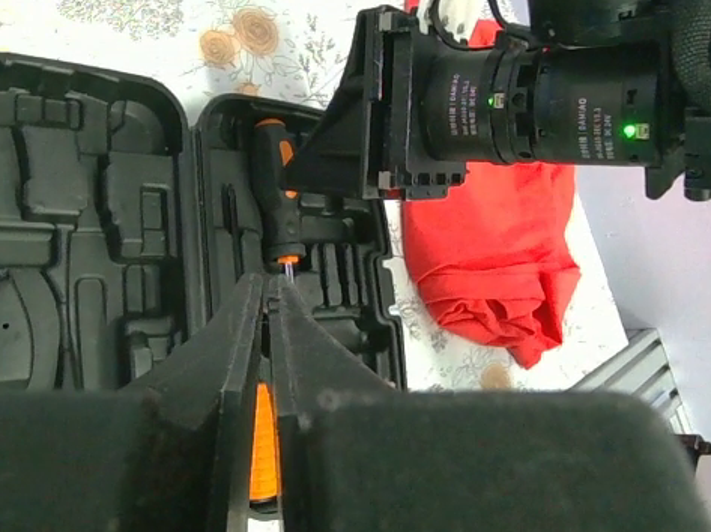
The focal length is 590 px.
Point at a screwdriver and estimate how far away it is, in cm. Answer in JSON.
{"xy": [271, 154], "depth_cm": 38.5}
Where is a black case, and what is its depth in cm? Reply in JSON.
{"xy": [78, 229], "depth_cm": 32.1}
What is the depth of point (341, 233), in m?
0.42
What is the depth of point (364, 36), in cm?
31.1
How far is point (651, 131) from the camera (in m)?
0.23
